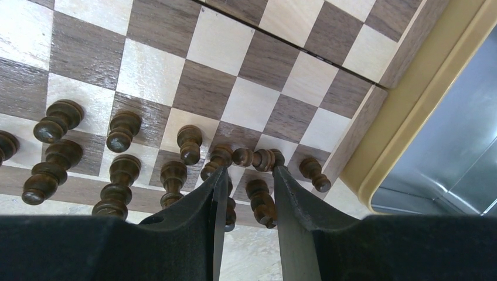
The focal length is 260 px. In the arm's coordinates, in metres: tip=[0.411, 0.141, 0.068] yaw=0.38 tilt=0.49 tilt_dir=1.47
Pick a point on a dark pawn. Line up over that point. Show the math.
Dark pawn: pixel (63, 119)
Where the gripper would land: (243, 154)
Error right in the picture ≈ -0.092 m
Error up in the picture ≈ 0.036 m
Picture right, in the arm's axes = (cos(yaw), sin(yaw)) = (cos(0.38), sin(0.38)) = (0.929, 0.371)
Picture up, in the arm's axes = (-sin(yaw), cos(yaw)) = (-0.371, 0.929)
Move = error right × picture right + error up × picture up = -0.092 × (0.929, 0.371) + 0.036 × (-0.371, 0.929) = (-0.099, -0.001) m
Goal = tip + move = (0.411, 0.141) + (-0.099, -0.001) = (0.312, 0.140) m
Length of the move = √((-0.099)² + (-0.001)²) = 0.099 m
Already lined up (within 0.02 m)? 0.099 ≥ 0.02, so no
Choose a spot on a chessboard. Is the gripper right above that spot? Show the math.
Chessboard: pixel (163, 60)
Where the gripper would land: (243, 154)
Error right in the picture ≈ -0.042 m
Error up in the picture ≈ 0.060 m
Picture right, in the arm's axes = (cos(yaw), sin(yaw)) = (cos(0.38), sin(0.38)) = (0.929, 0.371)
Picture up, in the arm's axes = (-sin(yaw), cos(yaw)) = (-0.371, 0.929)
Move = error right × picture right + error up × picture up = -0.042 × (0.929, 0.371) + 0.060 × (-0.371, 0.929) = (-0.061, 0.040) m
Goal = tip + move = (0.411, 0.141) + (-0.061, 0.040) = (0.350, 0.181) m
Length of the move = √((-0.061)² + 0.040²) = 0.073 m
Lined up (within 0.02 m)? 0.073 ≥ 0.02, so no
